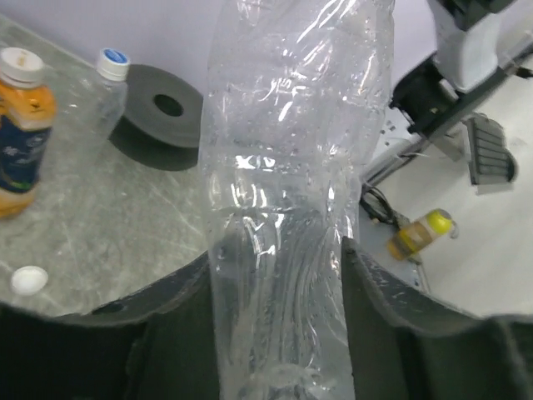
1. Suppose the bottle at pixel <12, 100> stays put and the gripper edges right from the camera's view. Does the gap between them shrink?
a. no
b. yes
a. no
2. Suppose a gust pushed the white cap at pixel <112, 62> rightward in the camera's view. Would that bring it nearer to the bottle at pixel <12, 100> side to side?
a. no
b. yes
a. no
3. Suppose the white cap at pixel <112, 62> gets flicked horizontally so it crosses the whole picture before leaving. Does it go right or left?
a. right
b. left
a. right
